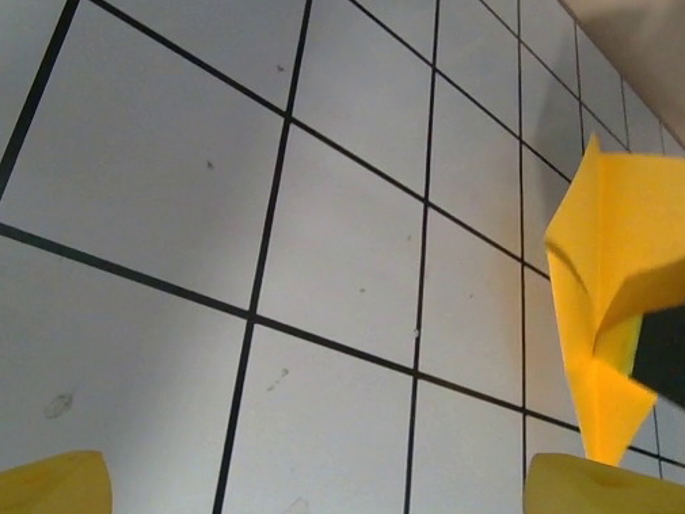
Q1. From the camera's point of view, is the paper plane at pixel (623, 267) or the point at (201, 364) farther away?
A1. paper plane at pixel (623, 267)

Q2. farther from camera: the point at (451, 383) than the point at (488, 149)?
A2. No.

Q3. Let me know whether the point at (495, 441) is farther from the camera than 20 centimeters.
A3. Yes.

